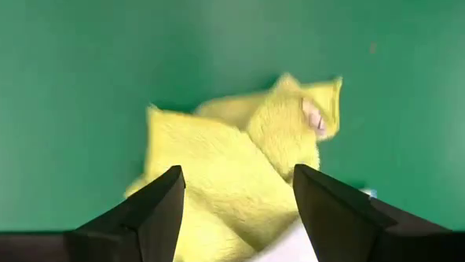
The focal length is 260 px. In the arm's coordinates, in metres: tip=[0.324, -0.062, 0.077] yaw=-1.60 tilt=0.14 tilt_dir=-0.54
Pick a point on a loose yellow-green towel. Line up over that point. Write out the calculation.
Loose yellow-green towel: at (221, 178)
Going straight down, the gripper lands at: (221, 142)
Offset right in the picture ≈ 0.001 m
Offset up in the picture ≈ -0.025 m
Picture right, in the arm's axes = (cos(yaw), sin(yaw)) = (cos(-1.60), sin(-1.60)) = (-0.029, -1.000)
Picture up, in the arm's axes = (-sin(yaw), cos(yaw)) = (1.000, -0.029)
Move = offset right × picture right + offset up × picture up = 0.001 × (-0.029, -1.000) + (-0.025) × (1.000, -0.029) = (-0.025, 0.000) m
New position = tip + move = (0.324, -0.062) + (-0.025, 0.000) = (0.299, -0.062) m
Distance to move = √((-0.025)² + 0.000²) = 0.025 m
Lined up already (within 0.02 m)? 0.025 ≥ 0.02, so no
